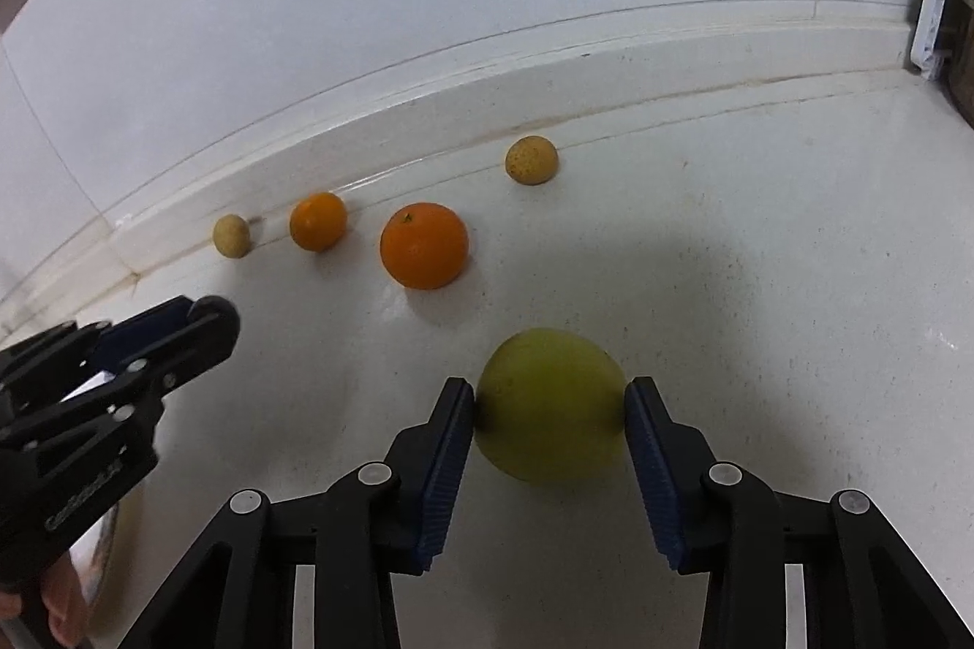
> How wide is the small orange seen at (425,237) where the fingers would close on it in mm?
40 mm.
> What's the 3D distance the small orange seen at (425,237) to the yellow-green fruit seen at (548,389) in mm?
106 mm.
> How far away does the yellow-green fruit seen at (548,389) sit from the point where this was shot in mm?
101 mm.
